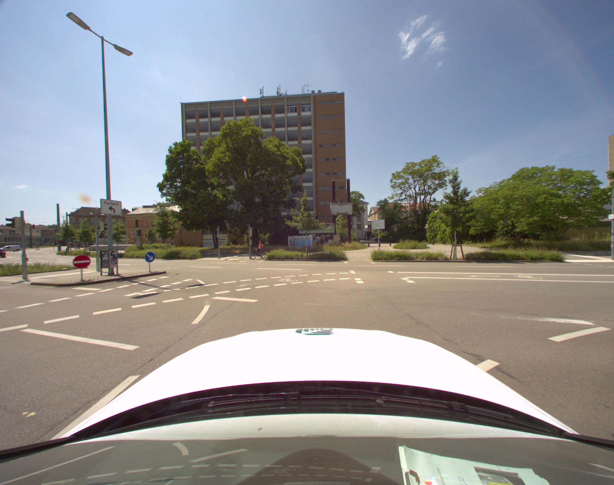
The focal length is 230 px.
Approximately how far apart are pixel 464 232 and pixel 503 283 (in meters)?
27.5

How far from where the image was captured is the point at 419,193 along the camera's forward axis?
155 ft

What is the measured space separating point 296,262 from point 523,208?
21368 mm

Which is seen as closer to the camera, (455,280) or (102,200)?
(455,280)

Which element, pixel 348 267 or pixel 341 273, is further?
pixel 348 267

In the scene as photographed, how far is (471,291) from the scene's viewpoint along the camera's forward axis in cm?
702

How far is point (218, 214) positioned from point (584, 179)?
3571 centimetres

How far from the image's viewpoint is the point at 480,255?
56.0 feet

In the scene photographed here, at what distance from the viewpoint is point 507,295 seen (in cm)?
632

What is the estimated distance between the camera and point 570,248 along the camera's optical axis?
69.4ft

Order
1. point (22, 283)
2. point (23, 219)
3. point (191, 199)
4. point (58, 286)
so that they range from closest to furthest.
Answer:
point (58, 286) → point (22, 283) → point (23, 219) → point (191, 199)

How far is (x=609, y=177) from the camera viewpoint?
24.9 meters

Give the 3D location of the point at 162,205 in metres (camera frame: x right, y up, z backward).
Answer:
(-18.03, 4.29, -27.89)

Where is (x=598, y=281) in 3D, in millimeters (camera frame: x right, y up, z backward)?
(10331, -1438, -8260)

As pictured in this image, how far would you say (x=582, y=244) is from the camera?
21.5m

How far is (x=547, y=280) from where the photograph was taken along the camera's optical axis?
344 inches

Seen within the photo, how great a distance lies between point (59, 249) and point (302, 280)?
223 ft

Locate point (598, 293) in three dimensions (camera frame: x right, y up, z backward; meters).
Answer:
(8.05, -1.46, -6.45)

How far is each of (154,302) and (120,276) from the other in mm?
6739

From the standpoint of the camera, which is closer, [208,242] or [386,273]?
[386,273]

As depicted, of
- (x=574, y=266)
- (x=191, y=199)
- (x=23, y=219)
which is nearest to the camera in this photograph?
(x=23, y=219)

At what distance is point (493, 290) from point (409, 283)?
2.41m

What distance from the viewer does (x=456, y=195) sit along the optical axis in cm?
1739
